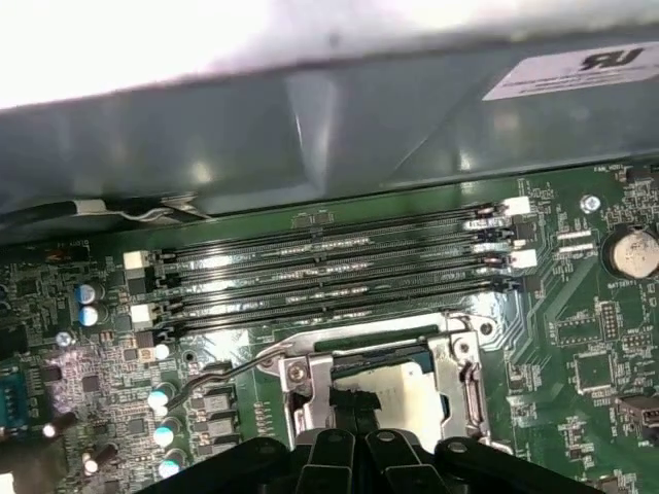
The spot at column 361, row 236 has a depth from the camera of 17.2 cm.
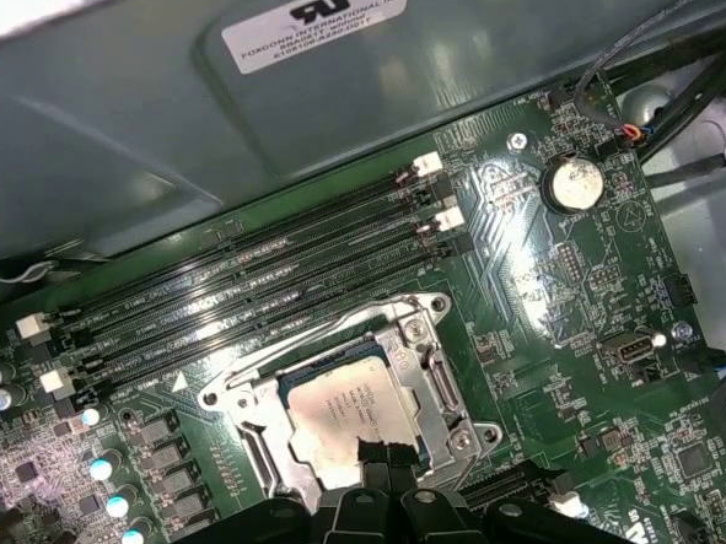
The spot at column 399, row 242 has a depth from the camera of 18.6 cm.
